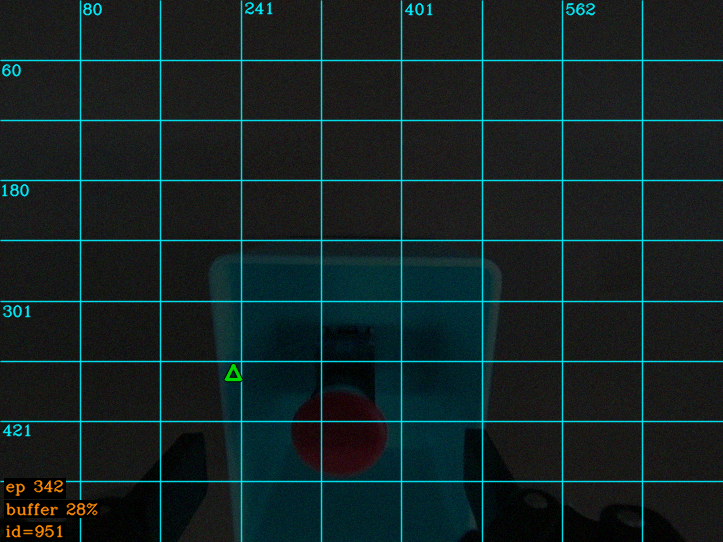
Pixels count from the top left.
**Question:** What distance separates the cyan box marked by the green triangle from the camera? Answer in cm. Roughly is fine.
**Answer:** Roughly 18 centimetres

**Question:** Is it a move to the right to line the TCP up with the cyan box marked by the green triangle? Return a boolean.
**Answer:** False

